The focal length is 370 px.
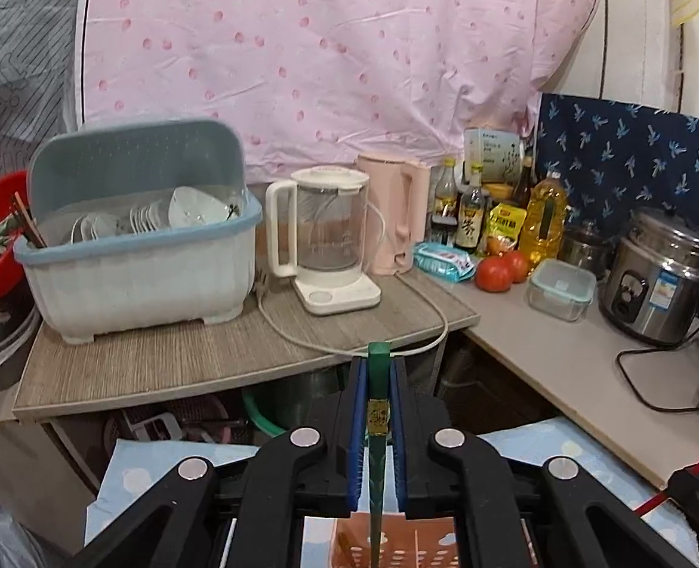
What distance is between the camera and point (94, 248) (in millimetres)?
406

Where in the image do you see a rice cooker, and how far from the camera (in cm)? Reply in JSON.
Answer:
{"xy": [657, 283], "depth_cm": 54.2}

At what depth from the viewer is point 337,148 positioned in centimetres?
80.9

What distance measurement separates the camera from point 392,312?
655mm

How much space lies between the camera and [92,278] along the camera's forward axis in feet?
1.403

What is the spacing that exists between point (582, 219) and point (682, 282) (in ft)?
1.796

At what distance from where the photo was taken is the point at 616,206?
86.5 cm

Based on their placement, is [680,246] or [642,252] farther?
[642,252]

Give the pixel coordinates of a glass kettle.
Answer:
[326, 240]

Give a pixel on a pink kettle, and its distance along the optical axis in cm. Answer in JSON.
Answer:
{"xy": [394, 211], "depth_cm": 71.3}

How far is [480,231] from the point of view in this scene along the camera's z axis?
95.7cm

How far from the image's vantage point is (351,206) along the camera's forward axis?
0.612 m

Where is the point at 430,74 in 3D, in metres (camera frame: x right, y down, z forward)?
(0.203, -0.544, 0.825)

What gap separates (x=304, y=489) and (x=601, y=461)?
1.817 feet

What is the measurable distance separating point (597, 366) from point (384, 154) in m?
0.596

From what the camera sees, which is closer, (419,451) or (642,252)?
(419,451)

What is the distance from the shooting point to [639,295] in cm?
57.8

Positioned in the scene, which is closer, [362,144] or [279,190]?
[279,190]

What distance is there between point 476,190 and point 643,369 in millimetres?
658

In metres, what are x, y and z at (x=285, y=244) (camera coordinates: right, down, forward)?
(-0.115, -0.071, 0.652)

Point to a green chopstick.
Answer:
[374,479]
